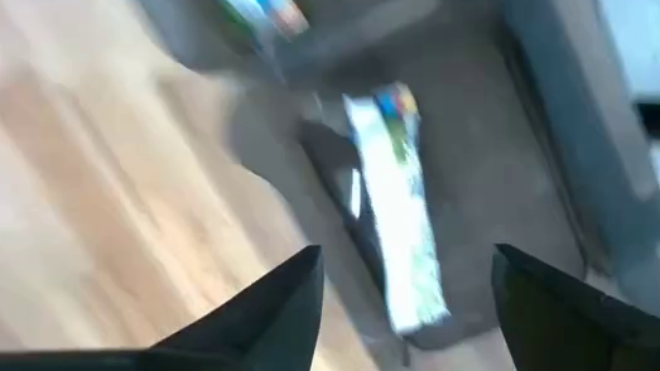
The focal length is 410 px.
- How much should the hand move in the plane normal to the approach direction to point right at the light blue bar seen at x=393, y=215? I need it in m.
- right by 0.002 m / down by 0.030 m
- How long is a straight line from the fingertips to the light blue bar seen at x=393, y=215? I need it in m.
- approx. 0.103 m
